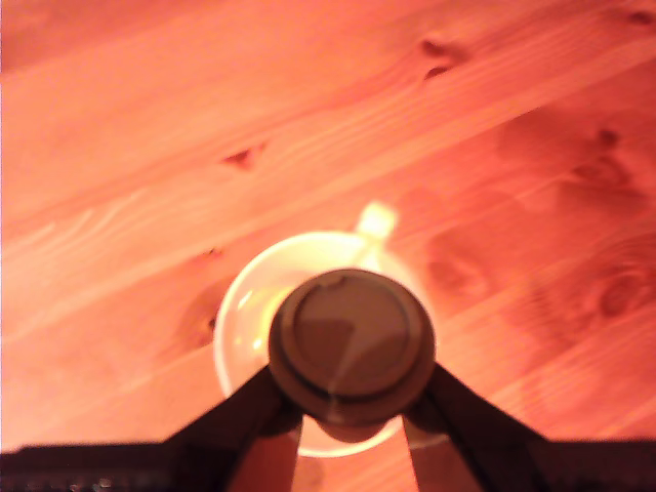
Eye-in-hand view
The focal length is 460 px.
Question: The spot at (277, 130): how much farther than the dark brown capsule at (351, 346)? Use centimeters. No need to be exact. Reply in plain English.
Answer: It's 18 cm deeper.

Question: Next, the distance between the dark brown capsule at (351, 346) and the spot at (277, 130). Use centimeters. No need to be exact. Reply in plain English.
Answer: Around 21 cm, point to point.

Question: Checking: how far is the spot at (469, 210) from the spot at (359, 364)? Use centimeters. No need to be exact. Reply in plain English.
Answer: Best guess: 21 cm.

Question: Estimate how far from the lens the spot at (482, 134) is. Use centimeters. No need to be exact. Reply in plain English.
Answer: Roughly 29 cm from the viewpoint.

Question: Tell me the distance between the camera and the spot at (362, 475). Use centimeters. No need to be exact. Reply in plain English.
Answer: Roughly 24 cm from the viewpoint.

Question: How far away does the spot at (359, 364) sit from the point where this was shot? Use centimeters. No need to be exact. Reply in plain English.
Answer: The depth is 9 cm.

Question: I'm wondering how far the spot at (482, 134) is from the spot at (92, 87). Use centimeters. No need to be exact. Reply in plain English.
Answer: Estimated: 23 cm.

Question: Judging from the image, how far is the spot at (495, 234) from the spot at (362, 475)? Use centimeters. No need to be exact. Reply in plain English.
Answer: Estimated: 16 cm.

